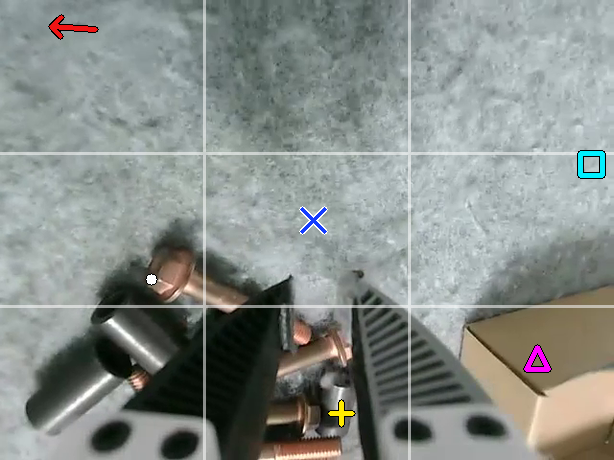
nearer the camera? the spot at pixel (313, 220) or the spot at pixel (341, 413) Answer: spot at pixel (313, 220)
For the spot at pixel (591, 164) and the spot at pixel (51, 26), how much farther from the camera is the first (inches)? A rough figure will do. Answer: 4
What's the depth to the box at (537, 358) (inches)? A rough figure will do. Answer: 8
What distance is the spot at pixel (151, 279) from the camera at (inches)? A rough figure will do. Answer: 6
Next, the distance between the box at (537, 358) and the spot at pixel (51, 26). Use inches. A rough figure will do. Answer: 9
